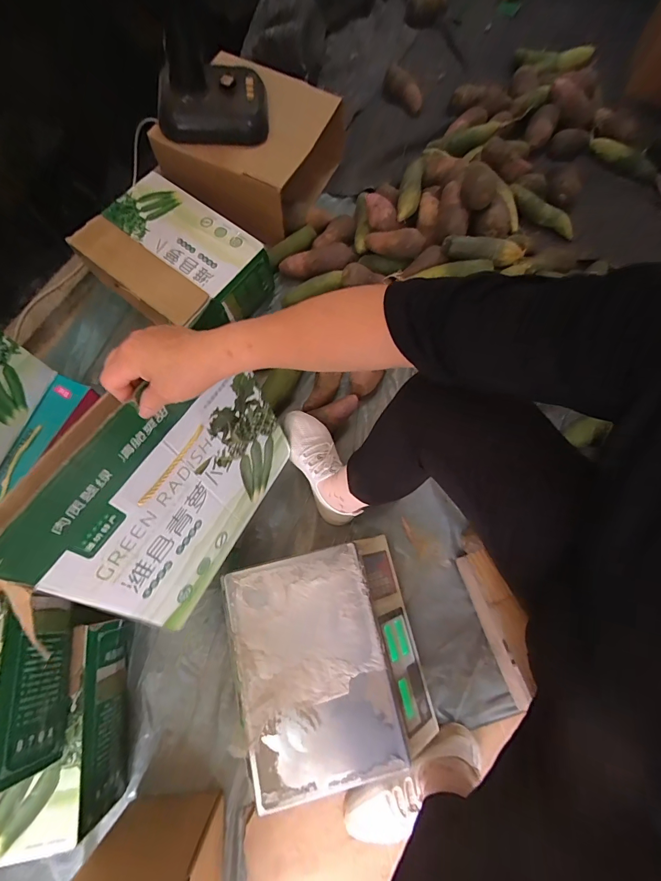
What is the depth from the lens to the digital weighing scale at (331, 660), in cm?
64.0
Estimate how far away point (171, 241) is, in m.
0.793
